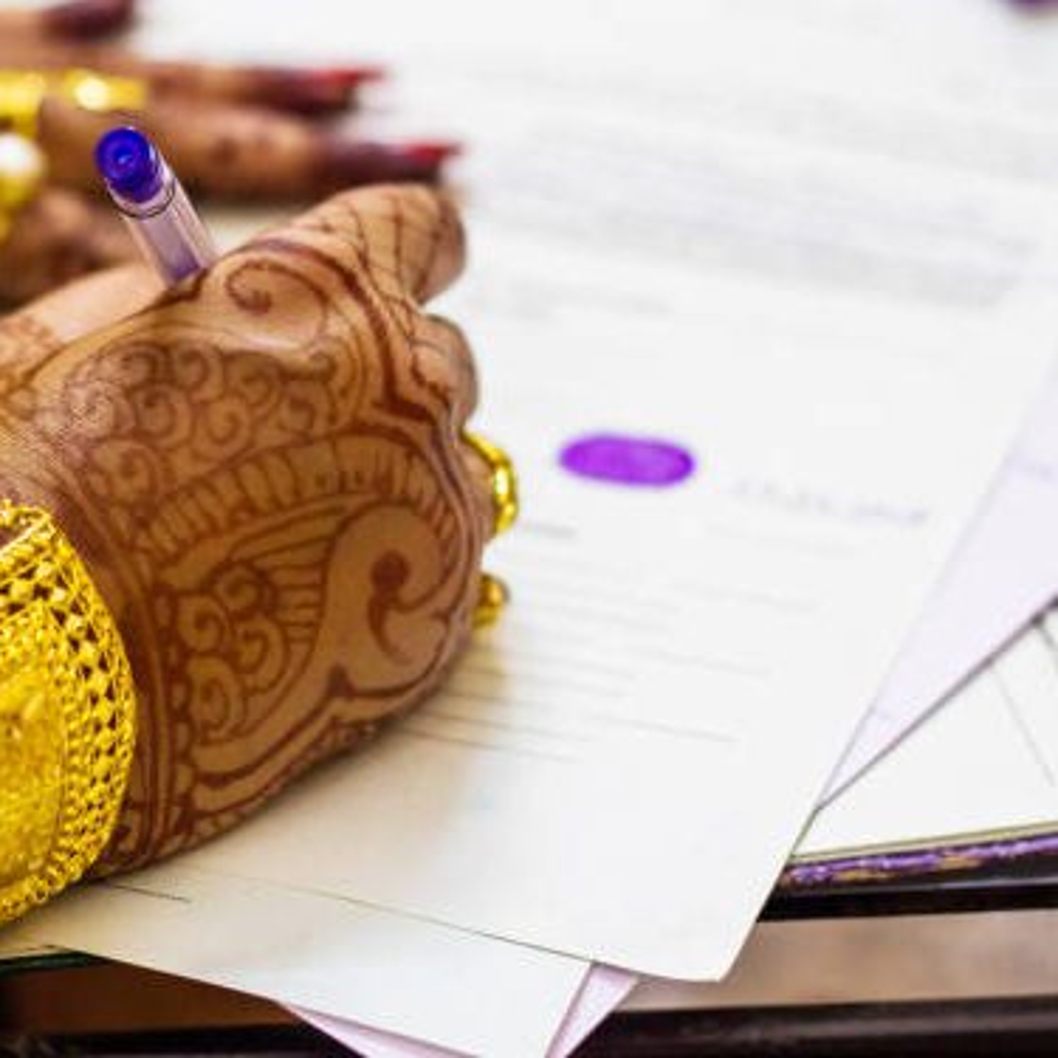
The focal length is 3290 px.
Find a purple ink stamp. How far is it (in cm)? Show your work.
Pixel: (627, 461)
Edges: (560, 455), (692, 466)
Size in pixels = sqrt((692 - 560)**2 + (466 - 455)**2) = 132 px
Real size ~ 2.2 cm
Distance from the camera = focal length * real size / size in pixels = 3290 * 2.2 / 132 = 54.8 cm
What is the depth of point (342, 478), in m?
0.463
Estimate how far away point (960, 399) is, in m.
0.550
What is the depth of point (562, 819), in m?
0.471
